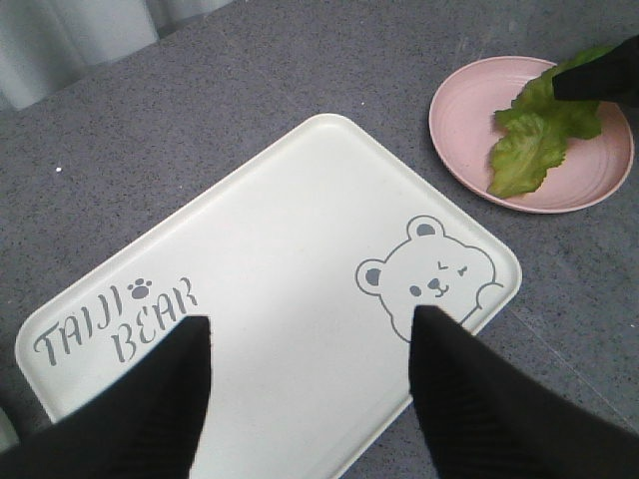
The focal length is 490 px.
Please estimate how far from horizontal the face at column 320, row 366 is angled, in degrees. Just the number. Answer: 0
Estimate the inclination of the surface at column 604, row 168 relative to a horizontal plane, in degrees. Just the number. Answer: 32
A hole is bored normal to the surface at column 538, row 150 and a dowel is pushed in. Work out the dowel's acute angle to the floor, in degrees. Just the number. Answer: 79
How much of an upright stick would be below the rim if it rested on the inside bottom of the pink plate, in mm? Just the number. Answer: 23
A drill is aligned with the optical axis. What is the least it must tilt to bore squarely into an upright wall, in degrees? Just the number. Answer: 63
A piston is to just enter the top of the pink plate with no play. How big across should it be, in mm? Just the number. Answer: 187
